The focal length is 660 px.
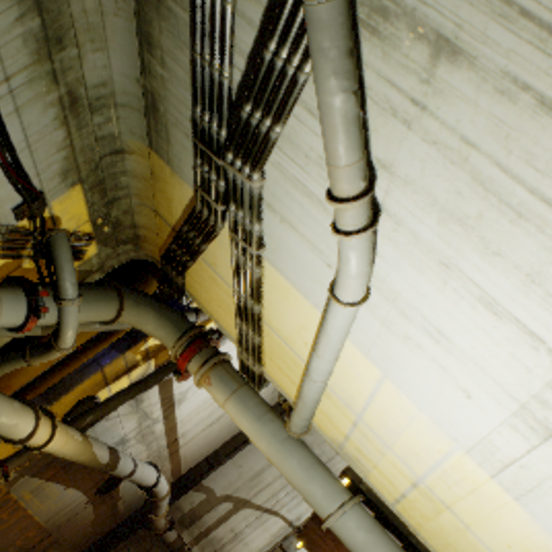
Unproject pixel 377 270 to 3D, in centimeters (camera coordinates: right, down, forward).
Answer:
(73, 2, 547)

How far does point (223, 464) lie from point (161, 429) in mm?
5254

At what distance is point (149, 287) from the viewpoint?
9797 millimetres

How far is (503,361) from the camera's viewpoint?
4.91 m

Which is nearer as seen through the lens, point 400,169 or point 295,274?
point 400,169

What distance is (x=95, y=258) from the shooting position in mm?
8778

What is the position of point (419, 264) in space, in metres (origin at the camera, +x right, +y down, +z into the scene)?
(0.95, -0.02, 5.06)

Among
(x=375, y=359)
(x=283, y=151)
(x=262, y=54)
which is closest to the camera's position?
(x=262, y=54)

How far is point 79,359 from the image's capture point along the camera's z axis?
33.9ft

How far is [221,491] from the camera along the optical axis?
763 inches

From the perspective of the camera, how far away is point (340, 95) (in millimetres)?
4421

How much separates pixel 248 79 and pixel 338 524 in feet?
16.9

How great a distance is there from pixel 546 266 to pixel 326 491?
4683 mm

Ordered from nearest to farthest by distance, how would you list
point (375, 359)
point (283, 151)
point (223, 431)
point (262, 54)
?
point (262, 54), point (283, 151), point (375, 359), point (223, 431)

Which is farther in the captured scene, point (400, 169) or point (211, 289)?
point (211, 289)

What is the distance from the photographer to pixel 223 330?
880cm

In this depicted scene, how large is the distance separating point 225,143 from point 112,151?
2.16 meters

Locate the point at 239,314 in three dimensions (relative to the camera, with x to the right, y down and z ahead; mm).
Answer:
(-448, 473, 7718)

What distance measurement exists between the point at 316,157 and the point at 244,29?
101 cm

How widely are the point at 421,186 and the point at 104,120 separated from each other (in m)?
3.94

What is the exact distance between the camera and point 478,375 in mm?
5194

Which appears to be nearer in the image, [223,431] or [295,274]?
[295,274]

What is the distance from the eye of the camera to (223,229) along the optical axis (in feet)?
23.5
